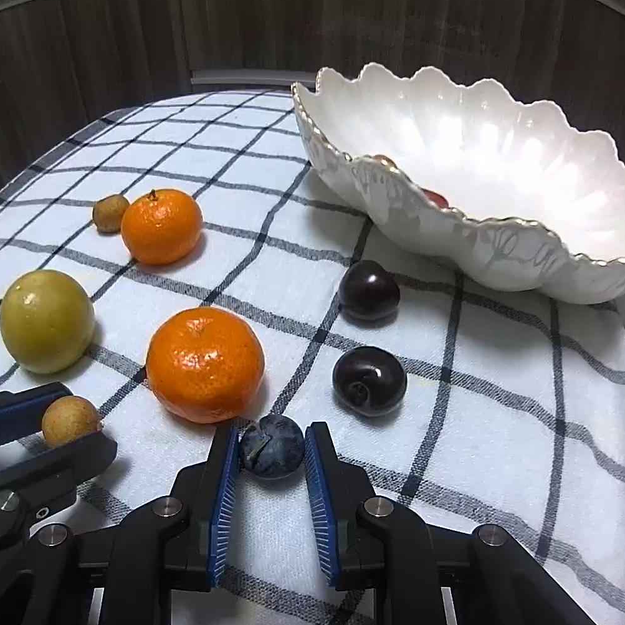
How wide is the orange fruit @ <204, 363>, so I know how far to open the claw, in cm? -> 4.3 cm
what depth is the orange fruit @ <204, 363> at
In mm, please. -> 127 mm
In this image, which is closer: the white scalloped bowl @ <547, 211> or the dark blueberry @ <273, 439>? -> The dark blueberry
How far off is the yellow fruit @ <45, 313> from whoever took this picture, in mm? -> 142 mm
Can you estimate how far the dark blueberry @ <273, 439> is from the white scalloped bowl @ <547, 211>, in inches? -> 10.7 in
